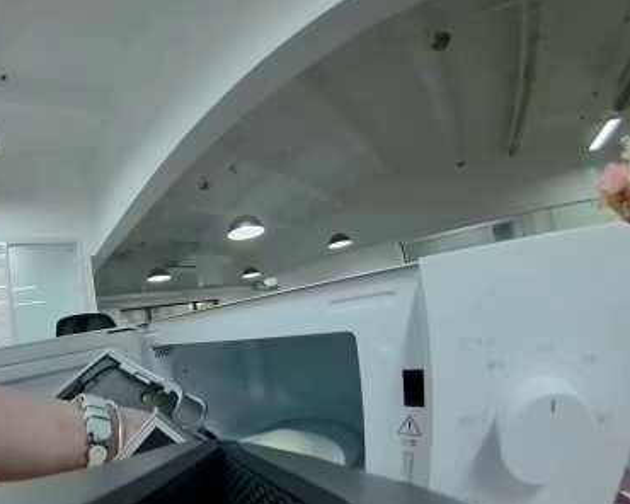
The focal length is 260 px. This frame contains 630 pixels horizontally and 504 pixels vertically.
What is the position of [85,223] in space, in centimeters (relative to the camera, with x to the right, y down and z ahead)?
(-278.3, -54.1, 245.9)

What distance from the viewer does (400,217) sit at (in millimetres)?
5284

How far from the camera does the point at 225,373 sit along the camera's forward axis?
0.398m

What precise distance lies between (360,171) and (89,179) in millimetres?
4146

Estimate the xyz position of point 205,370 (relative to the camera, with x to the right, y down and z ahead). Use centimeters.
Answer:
(-17.1, 18.9, 35.7)

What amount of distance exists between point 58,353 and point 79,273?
10.715 feet

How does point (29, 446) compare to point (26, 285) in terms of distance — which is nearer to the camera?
point (29, 446)

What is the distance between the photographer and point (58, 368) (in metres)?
0.171

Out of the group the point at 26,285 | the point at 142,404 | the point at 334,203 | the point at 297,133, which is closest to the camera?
the point at 142,404

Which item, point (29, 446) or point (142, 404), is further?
point (142, 404)

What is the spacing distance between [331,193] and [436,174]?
1958 mm

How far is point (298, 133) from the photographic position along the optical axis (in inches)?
135.59

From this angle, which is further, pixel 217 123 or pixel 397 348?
pixel 217 123

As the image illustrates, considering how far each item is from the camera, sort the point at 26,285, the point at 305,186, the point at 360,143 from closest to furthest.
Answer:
the point at 26,285 → the point at 360,143 → the point at 305,186

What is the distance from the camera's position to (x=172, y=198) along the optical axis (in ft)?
12.288

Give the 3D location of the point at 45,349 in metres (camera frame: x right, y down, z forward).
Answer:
(-0.294, 0.094, 0.166)

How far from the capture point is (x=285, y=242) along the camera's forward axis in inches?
233.94

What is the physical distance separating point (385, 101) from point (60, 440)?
12.469 ft

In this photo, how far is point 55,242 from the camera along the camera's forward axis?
2084 mm

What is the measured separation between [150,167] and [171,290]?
3978 mm

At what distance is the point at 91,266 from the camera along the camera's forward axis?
7.871 feet

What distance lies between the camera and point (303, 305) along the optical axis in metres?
0.176

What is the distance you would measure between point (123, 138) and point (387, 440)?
2.984 m
